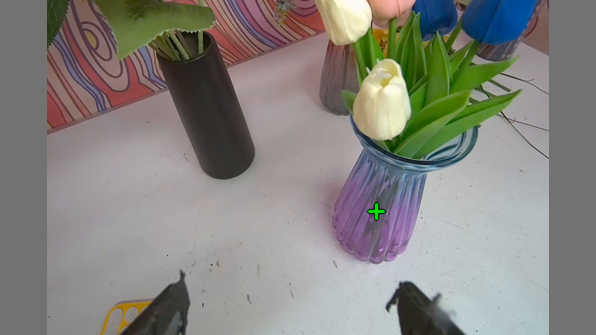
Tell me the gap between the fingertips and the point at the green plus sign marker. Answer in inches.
approximately 8.3 in
